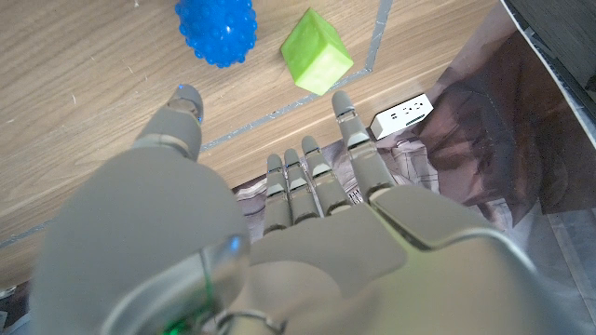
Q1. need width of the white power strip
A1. roughly 6.7 cm

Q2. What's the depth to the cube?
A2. roughly 21.5 cm

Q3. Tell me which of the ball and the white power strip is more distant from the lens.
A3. the white power strip

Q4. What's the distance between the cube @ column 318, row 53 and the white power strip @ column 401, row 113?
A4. roughly 41.2 cm

